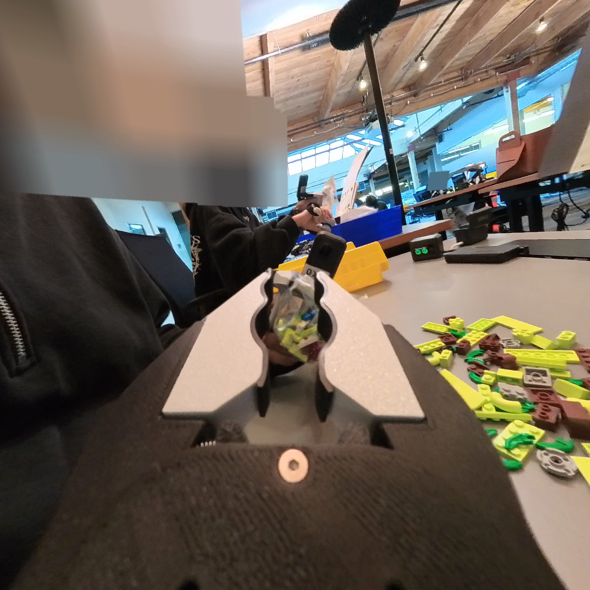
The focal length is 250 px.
| distance camera to the spot at pixel [80, 431] (centimetres) | 19 |
| closest between the spot at pixel [395, 420] and the spot at pixel [123, 247] | spot at pixel [395, 420] |
| distance camera to the spot at pixel [116, 406] (centimetres) | 6 |
| depth order the spot at pixel [303, 87] vs the spot at pixel [466, 200] - farther | spot at pixel [303, 87] |
